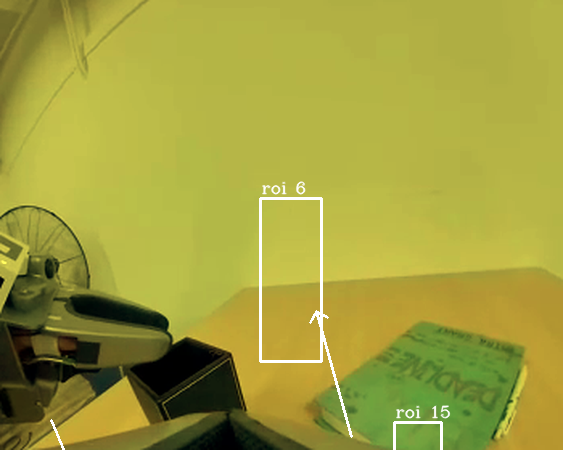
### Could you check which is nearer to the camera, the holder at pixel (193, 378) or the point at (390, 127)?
The holder at pixel (193, 378).

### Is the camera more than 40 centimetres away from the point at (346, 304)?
Yes.

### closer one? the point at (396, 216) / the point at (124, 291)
The point at (396, 216).

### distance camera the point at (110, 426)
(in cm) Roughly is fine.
21 centimetres.

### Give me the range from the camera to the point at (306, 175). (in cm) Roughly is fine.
77 centimetres.

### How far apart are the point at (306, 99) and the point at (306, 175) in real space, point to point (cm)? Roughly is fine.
23 centimetres.

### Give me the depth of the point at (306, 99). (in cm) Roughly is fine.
75 centimetres.

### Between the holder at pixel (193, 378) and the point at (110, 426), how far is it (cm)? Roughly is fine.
23 centimetres.

